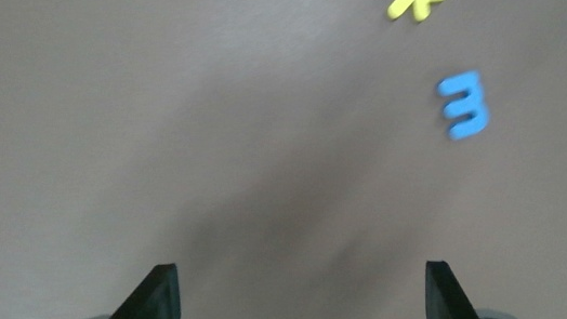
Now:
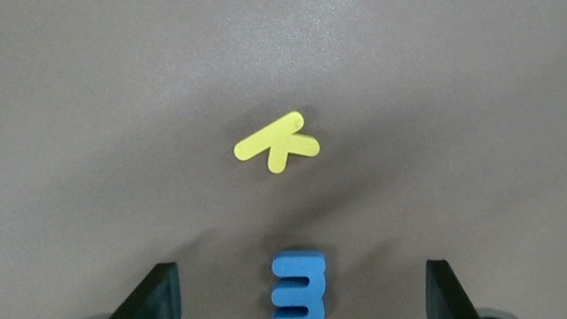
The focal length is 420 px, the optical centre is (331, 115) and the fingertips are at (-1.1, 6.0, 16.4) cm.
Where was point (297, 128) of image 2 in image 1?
out of view
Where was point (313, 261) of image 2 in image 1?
[467, 77]
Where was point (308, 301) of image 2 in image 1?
[473, 106]
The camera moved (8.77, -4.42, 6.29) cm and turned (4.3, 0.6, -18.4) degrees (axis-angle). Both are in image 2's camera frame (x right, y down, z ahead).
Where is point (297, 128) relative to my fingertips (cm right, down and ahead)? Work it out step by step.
Match in image 1: out of view, so can't triangulate
Depth by eye ≈ 18.4 cm
Right of the camera = (x - centre x) × depth / focal length = (297 - 331) × 18.4 / 420 = -1.5 cm
Down from the camera = (y - centre y) × depth / focal length = (128 - 115) × 18.4 / 420 = 0.6 cm
Offset = (right, down, depth) - fingertips = (-1.5, 0.6, 18.4) - (-1.1, 6.0, 16.4) = (-0.4, -5.4, 2.0) cm
Would the fingertips close on that exact spot? no
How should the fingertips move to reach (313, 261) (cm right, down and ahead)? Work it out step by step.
Match in image 1: (467, 77)
Lens distortion: small
With the camera's turn undone = (467, 77) rotated by (-4.3, -0.6, 18.4) degrees = (462, 152)
Disparity in x = 462 - 313 = 149 px
Pixels from centre = 462 - 331 = 131 px
Depth = (focal length × move right - pixels from centre × move ahead) / disparity = (420 × 8.77 - 131 × 6.29) / 149 = (3683.4 - 823.99) / 149 = 2859.41 / 149 = 19.2 cm
Right of the camera = (x - centre x) × depth / focal length = (313 - 331) × 19.2 / 420 = -0.8 cm
Down from the camera = (y - centre y) × depth / focal length = (261 - 115) × 19.2 / 420 = 6.7 cm
Offset = (right, down, depth) - fingertips = (-0.8, 6.7, 19.2) - (-1.1, 6.0, 16.4) = (0.3, 0.7, 2.8) cm
Would the fingertips close on that exact spot? no
